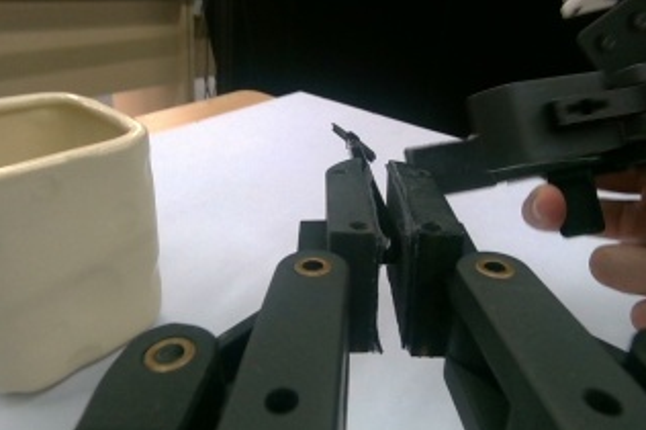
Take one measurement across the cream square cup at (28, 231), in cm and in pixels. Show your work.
Real span: about 13.3 cm
Opposite edges: (13, 96), (47, 385)
Span in pixels = sqrt((47 - 13)^2 + (385 - 96)^2) = 291 px
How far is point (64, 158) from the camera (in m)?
0.160
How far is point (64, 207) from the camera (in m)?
0.165
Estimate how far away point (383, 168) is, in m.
0.445
